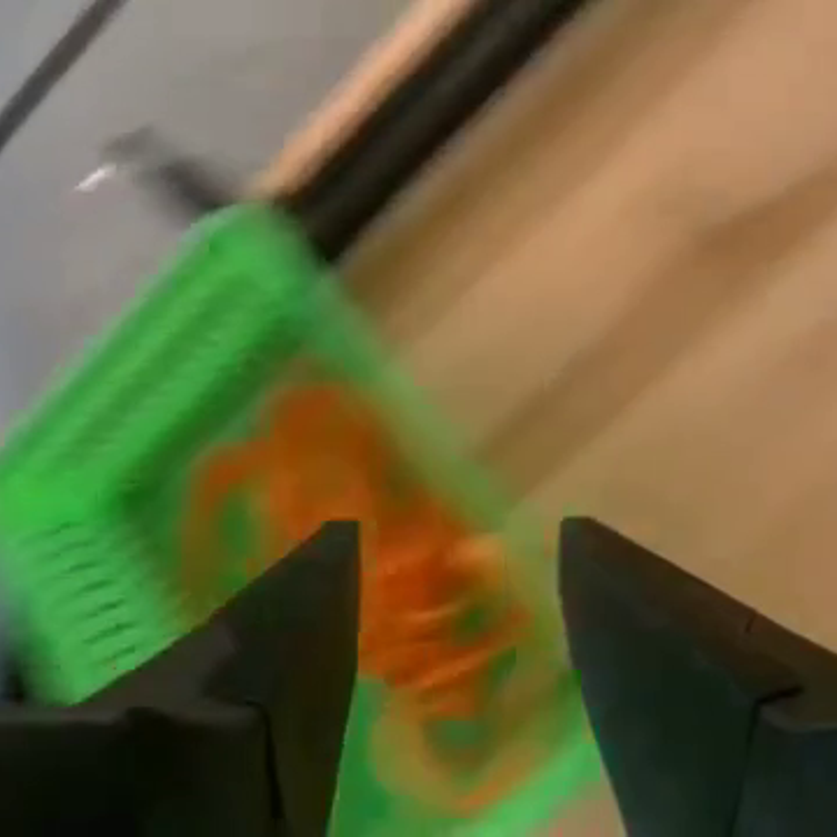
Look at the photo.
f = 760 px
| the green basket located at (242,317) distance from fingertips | 5 in |
